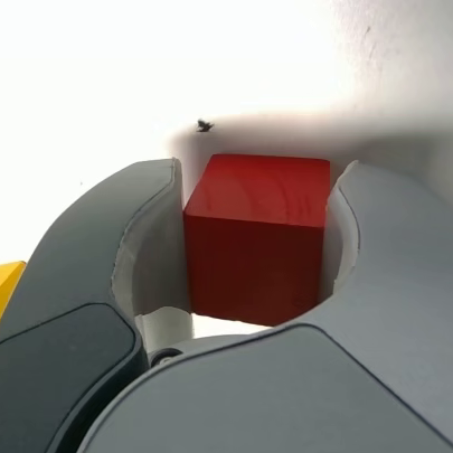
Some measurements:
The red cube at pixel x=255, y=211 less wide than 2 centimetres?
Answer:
no
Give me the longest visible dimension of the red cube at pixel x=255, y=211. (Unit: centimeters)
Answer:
5.4 centimetres or so.
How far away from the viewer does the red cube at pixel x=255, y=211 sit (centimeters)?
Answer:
Depth: 11.6 centimetres.
